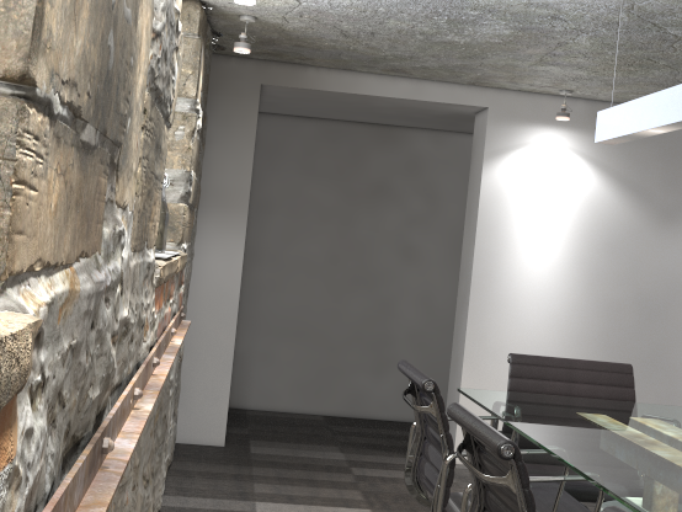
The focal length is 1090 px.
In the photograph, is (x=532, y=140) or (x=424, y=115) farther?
(x=424, y=115)

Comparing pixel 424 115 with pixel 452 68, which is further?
pixel 424 115

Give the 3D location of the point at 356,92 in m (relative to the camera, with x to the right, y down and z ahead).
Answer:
(0.09, -0.91, 6.10)

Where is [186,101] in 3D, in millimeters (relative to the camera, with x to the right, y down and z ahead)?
(-657, -659, 4666)

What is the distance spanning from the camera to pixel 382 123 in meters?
7.46

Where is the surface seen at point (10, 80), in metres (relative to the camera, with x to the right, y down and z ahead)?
(-0.30, -0.16, 1.01)

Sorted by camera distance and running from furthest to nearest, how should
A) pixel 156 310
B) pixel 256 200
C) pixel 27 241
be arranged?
pixel 256 200 → pixel 156 310 → pixel 27 241

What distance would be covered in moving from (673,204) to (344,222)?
2250mm

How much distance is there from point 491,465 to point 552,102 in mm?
4192

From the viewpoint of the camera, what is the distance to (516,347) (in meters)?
6.21

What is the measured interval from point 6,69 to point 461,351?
5413 millimetres

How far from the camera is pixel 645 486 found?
2.38m

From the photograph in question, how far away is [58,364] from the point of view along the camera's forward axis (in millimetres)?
1322

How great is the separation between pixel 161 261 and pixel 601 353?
3.72 meters

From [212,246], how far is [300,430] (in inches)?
57.3

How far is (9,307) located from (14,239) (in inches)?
2.5

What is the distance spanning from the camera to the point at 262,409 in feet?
24.4

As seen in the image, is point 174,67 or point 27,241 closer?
point 27,241

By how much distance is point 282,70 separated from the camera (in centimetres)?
605

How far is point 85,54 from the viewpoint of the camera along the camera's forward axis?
4.26ft

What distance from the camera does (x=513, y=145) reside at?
244 inches

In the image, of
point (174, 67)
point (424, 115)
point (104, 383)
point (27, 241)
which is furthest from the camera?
point (424, 115)

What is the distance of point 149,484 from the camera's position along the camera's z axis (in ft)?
11.9
